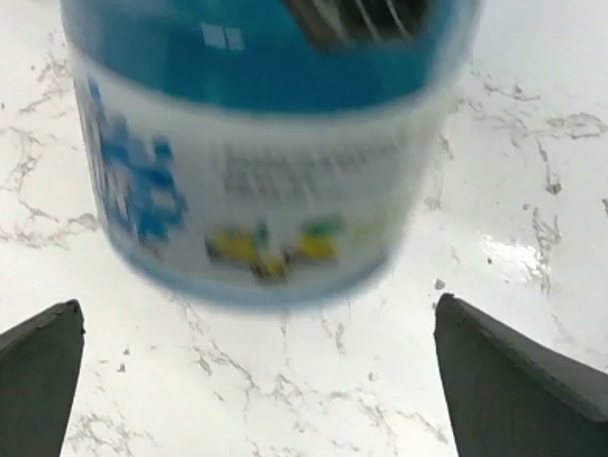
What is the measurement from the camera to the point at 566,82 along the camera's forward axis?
0.278 metres

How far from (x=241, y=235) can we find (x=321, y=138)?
0.020 metres

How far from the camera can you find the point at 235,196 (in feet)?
0.288

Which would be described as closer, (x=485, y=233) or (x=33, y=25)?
(x=485, y=233)

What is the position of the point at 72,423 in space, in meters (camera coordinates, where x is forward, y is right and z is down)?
(0.437, -0.170, 0.143)

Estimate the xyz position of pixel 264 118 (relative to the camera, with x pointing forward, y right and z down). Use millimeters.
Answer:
(79, -5, -14)

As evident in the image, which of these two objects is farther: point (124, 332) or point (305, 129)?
point (124, 332)

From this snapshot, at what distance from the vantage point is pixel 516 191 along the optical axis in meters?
0.293

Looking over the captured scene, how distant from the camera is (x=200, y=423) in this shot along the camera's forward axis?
0.389m

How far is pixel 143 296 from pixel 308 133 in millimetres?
331

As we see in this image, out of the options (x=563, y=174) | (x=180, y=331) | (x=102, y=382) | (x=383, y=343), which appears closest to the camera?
(x=563, y=174)

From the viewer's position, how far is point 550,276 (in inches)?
11.57

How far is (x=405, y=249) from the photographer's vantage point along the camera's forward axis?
319 mm

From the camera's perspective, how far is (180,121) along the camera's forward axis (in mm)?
79

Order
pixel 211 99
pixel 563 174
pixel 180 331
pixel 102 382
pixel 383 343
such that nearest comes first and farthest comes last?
pixel 211 99 → pixel 563 174 → pixel 383 343 → pixel 180 331 → pixel 102 382

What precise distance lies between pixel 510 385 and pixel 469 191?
20.6cm

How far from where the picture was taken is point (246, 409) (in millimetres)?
374

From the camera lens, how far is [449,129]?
30.0cm

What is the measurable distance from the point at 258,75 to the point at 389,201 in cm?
3.3

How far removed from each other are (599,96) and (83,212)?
12.01 inches

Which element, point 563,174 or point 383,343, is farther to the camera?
point 383,343

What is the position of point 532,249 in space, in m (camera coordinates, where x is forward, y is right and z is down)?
(0.295, 0.107, 0.010)

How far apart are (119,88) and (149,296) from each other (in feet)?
1.066
